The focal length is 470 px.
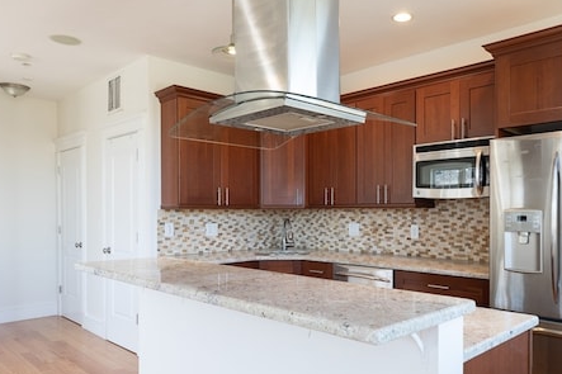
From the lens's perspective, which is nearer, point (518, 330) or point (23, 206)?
point (518, 330)

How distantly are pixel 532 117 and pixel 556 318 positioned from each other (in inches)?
46.6

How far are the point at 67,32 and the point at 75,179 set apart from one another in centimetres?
229

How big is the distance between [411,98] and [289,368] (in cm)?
272

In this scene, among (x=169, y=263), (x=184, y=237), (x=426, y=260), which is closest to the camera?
(x=169, y=263)

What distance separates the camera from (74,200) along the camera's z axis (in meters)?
5.71

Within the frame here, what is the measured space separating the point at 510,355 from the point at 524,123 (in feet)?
5.54

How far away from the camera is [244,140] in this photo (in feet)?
14.0

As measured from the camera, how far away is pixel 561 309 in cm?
237

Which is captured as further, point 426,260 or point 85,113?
point 85,113

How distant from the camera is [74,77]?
5.15 m

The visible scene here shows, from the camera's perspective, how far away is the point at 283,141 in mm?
2902

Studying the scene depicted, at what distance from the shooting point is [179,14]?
344cm

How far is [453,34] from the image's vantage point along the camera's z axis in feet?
11.8

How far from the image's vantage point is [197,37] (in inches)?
152

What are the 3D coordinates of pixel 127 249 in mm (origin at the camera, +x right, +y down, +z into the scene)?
(-1459, 606, 4616)

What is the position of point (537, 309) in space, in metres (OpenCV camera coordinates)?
(1.45, 0.69, 2.46)

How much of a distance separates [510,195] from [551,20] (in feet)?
4.87

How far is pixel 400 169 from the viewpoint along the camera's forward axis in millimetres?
3784

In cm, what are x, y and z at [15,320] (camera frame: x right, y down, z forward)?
(-312, 159, 578)

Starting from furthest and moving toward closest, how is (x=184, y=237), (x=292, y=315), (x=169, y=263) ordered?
1. (x=184, y=237)
2. (x=169, y=263)
3. (x=292, y=315)

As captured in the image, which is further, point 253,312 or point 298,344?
point 298,344

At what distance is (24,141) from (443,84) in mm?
4987
